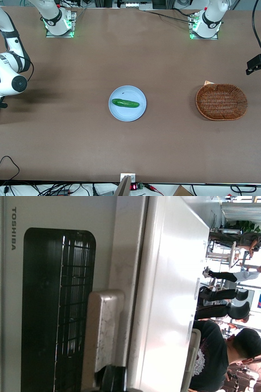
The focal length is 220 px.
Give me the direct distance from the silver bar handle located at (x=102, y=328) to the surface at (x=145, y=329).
Roughly 40 mm.
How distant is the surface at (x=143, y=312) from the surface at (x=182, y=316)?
Roughly 120 mm.
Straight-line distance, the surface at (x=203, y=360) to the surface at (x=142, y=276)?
Roughly 1401 mm.
